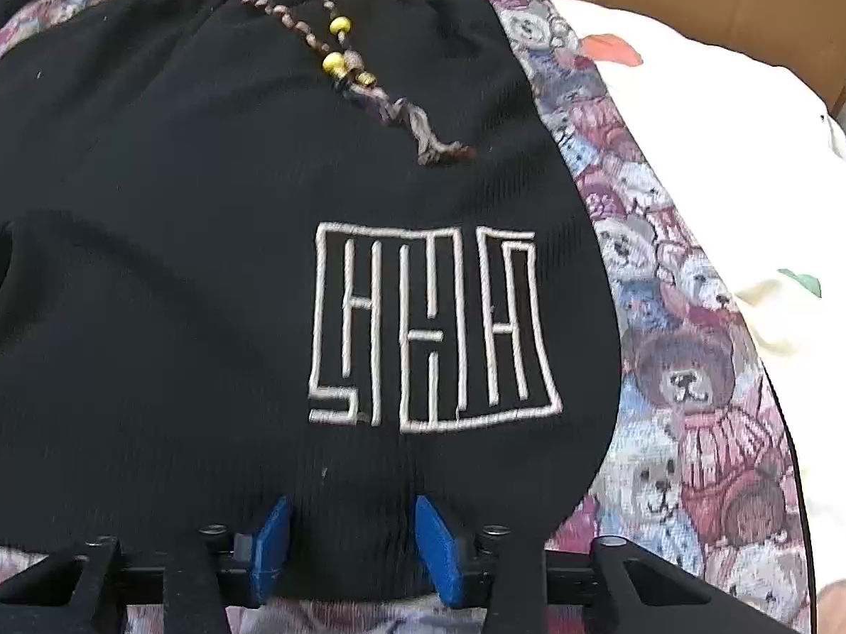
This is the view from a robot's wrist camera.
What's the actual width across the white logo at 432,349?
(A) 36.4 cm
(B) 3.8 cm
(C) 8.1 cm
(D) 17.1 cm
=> C
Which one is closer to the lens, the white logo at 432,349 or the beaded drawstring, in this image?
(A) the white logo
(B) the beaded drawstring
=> A
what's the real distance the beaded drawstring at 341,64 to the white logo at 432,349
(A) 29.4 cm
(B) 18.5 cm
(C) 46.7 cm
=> B
